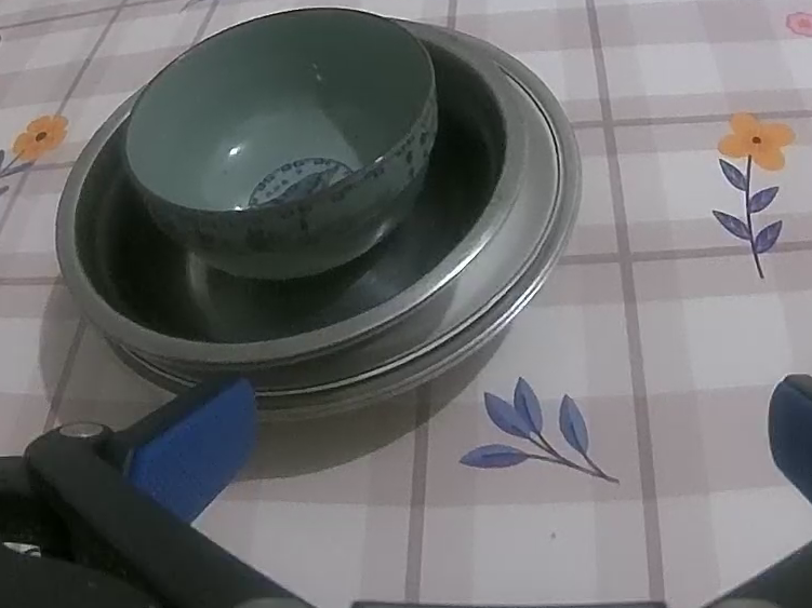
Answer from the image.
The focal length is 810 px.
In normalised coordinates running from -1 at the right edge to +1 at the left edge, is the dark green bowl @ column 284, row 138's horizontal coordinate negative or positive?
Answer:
positive
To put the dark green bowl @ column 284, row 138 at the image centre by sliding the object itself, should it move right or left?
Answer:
right
